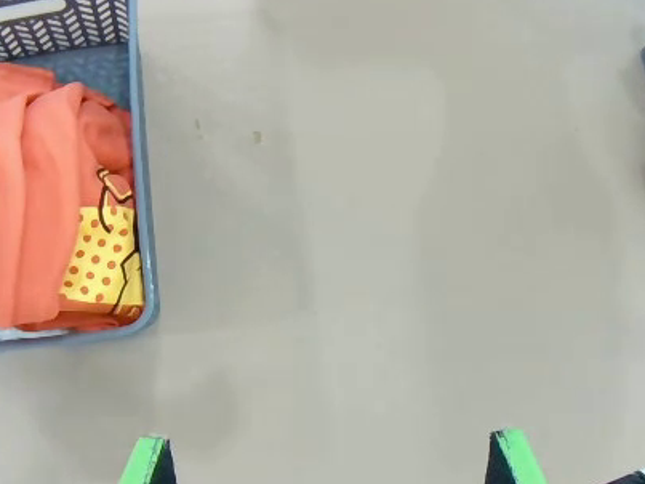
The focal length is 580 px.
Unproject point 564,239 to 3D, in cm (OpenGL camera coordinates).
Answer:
(25.7, 0.4, -57.8)

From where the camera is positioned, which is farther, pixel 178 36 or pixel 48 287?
pixel 178 36

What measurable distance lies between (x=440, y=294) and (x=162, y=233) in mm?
268

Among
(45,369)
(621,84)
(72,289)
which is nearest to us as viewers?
(72,289)

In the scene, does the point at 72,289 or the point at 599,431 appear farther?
the point at 599,431

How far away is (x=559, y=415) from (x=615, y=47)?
45.6 cm

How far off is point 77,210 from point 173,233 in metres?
0.162

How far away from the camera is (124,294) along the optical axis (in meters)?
0.395

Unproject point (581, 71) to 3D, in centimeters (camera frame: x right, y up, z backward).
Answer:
(30.9, 20.5, -62.4)

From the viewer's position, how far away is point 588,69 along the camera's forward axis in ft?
2.054

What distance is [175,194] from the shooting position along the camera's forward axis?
522 millimetres

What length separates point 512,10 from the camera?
624mm

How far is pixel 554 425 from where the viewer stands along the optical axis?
0.541 m

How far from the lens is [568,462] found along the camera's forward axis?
537mm

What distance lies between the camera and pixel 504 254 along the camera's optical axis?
56.4 cm

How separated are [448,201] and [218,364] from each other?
272 mm

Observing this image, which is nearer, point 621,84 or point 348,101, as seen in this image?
point 348,101

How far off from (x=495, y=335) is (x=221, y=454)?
0.933 ft

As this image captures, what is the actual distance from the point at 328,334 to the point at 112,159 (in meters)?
0.245

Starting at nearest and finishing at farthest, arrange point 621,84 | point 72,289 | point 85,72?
point 72,289 < point 85,72 < point 621,84

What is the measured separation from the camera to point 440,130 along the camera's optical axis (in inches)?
22.68

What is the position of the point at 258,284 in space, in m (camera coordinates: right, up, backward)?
(-0.058, -0.038, -0.519)

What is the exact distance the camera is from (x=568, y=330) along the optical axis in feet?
1.841
